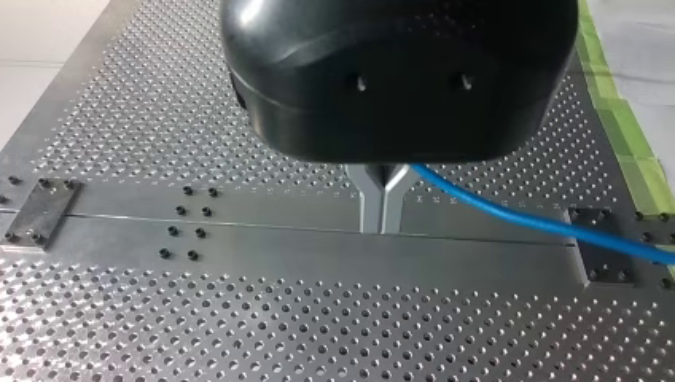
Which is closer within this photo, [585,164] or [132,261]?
[132,261]

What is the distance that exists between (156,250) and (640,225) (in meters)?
0.542

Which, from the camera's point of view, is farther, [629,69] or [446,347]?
[629,69]

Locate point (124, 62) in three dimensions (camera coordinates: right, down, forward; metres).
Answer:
(-0.332, -0.218, 0.740)

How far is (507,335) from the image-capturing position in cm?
46.7

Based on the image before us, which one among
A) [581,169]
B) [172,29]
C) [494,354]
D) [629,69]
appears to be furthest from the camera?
[172,29]

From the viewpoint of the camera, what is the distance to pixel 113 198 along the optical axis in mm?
570

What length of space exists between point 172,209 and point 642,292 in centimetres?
51.5

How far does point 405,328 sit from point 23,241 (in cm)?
41.6

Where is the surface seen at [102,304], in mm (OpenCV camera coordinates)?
(-238, 98, 482)

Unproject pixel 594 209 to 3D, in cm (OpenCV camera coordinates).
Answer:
(29.1, 0.4, 56.3)

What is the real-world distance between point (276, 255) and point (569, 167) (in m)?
0.381

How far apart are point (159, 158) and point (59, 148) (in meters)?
0.131

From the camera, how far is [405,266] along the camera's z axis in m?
0.515

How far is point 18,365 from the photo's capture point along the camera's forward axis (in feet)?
1.450

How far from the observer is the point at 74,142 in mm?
628

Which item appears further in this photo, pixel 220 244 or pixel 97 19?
pixel 97 19

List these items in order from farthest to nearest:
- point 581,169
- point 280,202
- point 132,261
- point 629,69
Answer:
point 629,69
point 581,169
point 280,202
point 132,261

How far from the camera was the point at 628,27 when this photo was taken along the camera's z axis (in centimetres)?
82.9

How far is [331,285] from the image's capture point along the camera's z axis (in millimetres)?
499

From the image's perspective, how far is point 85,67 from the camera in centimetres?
73.2

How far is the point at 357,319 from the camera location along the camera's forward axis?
0.476 metres

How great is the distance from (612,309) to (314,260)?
30.5 centimetres
